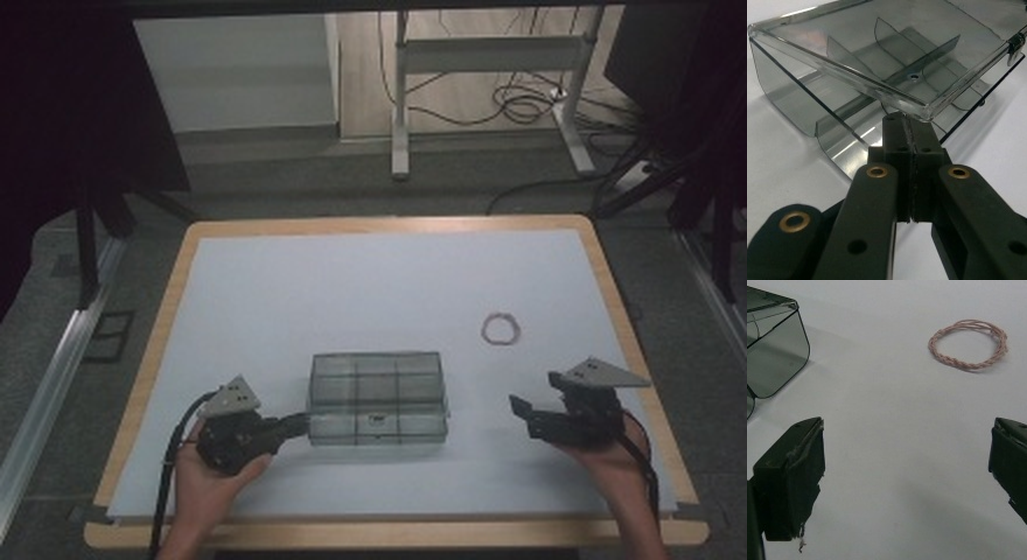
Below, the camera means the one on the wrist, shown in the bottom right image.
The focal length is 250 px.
<question>distance from point x=760, y=312 to point x=892, y=310?
[a] 125 mm [b] 63 mm [c] 251 mm</question>
<answer>[a] 125 mm</answer>
<question>distance from point x=774, y=446 to point x=921, y=416?
[a] 115 mm [b] 217 mm</question>
<answer>[a] 115 mm</answer>
<question>distance from point x=782, y=464 to point x=842, y=524?
[a] 85 mm [b] 172 mm [c] 350 mm [d] 42 mm</question>
<answer>[a] 85 mm</answer>
<question>How far into the scene is point x=914, y=377, counting from the camera?
[a] 326 mm [b] 195 mm</question>
<answer>[b] 195 mm</answer>
<question>Report the depth value at point x=892, y=310.
[a] 463 mm [b] 251 mm</question>
<answer>[b] 251 mm</answer>
<question>From this vantage point, how far off is point x=921, y=416?
[a] 174 mm [b] 96 mm</question>
<answer>[a] 174 mm</answer>
<question>Tell me the distance between the camera and point x=774, y=446.
[a] 148 mm [b] 37 mm [c] 19 mm [d] 74 mm</question>
<answer>[d] 74 mm</answer>
<question>Can you tell how far point x=760, y=312 is from the camera?
[a] 56 mm [b] 98 mm [c] 173 mm</question>
<answer>[c] 173 mm</answer>
